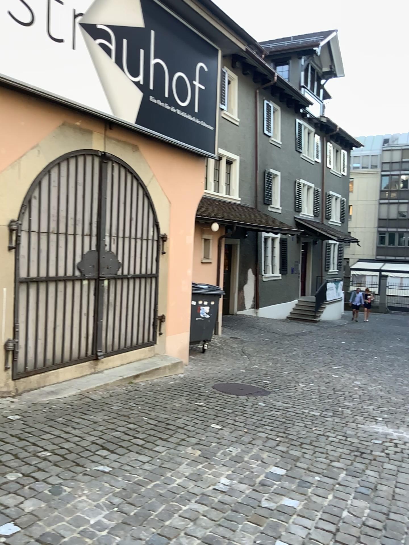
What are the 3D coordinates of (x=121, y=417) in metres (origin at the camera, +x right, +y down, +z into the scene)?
(-0.74, 1.35, 4.06)

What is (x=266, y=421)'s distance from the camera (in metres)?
4.35

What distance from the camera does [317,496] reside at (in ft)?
9.54

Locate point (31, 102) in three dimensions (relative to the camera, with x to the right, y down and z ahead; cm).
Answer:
(-172, -164, 453)

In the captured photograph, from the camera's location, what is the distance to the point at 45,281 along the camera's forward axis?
4.83 meters

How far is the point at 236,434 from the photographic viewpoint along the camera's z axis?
3.93 meters

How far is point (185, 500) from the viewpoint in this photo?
8.82ft

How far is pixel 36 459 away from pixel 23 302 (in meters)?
2.00

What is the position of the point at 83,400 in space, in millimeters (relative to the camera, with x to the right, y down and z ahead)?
(-1188, 1318, 4465)

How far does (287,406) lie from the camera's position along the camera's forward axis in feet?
16.0

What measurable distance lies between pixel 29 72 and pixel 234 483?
155 inches

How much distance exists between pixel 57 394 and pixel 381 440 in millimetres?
3119

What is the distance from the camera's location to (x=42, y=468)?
292 cm

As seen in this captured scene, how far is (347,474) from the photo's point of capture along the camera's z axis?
3277mm

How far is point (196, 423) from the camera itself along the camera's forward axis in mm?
4098

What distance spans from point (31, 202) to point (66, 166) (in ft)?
2.00
